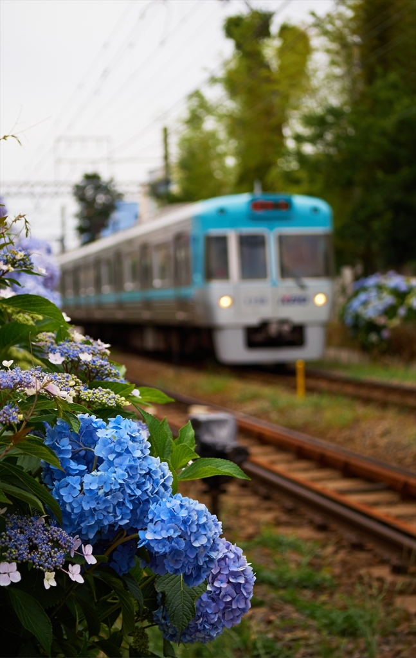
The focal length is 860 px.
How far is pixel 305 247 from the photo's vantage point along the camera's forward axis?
14250mm

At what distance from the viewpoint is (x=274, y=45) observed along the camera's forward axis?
30.9 m

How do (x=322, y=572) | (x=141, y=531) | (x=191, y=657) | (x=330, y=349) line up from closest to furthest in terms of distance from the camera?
(x=141, y=531) < (x=191, y=657) < (x=322, y=572) < (x=330, y=349)

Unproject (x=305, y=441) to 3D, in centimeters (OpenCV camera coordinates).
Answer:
(87, 100, 764)

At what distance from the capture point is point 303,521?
5.61 meters

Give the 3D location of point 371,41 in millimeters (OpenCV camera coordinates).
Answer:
(4530, -7980, 23844)

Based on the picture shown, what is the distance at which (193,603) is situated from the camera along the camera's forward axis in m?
1.70

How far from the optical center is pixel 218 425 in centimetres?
495

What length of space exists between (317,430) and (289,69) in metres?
21.9

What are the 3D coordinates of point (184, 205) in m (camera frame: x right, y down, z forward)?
(-0.42, -2.22, 15.51)

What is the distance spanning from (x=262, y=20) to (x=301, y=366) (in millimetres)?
6696

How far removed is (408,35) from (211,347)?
1148 centimetres

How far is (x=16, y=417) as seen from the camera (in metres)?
1.57

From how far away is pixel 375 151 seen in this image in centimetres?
1953

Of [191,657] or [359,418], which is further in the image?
[359,418]

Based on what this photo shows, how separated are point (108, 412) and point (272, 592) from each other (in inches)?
103

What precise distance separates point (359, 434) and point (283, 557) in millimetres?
3731

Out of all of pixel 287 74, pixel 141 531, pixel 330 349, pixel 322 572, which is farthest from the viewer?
pixel 287 74

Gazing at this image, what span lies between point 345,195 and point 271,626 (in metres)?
21.0

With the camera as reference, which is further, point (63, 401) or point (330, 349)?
point (330, 349)

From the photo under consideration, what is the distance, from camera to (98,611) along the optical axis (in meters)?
1.81

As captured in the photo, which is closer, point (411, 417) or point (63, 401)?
point (63, 401)

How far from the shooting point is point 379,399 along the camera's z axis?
10164 mm
